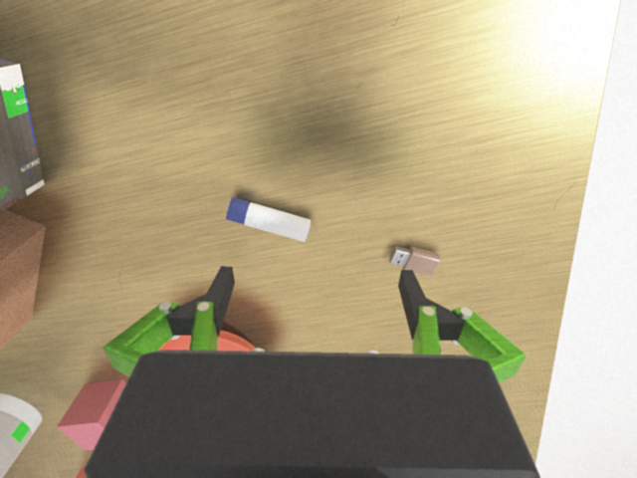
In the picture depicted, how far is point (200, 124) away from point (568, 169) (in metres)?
0.209

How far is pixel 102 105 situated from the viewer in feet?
0.630

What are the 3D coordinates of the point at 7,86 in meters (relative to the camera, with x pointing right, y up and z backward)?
(-0.155, 0.076, -0.177)

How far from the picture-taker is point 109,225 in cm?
23.6

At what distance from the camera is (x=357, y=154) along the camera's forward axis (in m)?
0.202

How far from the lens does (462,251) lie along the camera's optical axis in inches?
9.29

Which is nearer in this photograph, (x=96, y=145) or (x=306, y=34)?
(x=306, y=34)

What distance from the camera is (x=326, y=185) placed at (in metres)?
0.213

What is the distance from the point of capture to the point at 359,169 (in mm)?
207

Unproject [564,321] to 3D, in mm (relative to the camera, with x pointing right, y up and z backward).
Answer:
(890, -297, -1283)

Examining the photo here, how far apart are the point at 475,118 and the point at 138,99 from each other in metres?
0.179

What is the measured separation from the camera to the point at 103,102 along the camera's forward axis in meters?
0.191

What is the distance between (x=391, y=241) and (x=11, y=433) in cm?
40.5

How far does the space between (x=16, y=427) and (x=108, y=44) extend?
38.0 cm

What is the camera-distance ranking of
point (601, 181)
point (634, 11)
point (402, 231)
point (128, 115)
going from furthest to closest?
1. point (601, 181)
2. point (634, 11)
3. point (402, 231)
4. point (128, 115)

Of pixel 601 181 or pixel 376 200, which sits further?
pixel 601 181

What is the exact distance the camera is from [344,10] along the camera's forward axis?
0.537 feet
